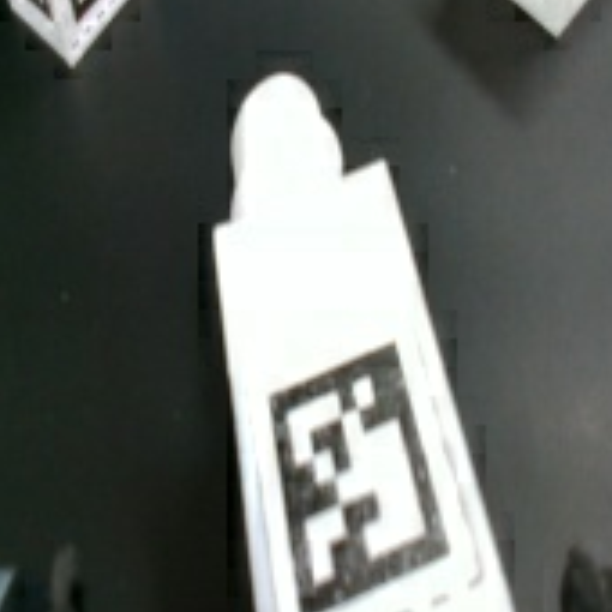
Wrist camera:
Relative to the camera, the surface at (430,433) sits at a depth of 8 cm.
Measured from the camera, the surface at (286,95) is 11 cm away.
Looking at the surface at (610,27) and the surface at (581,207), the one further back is the surface at (610,27).
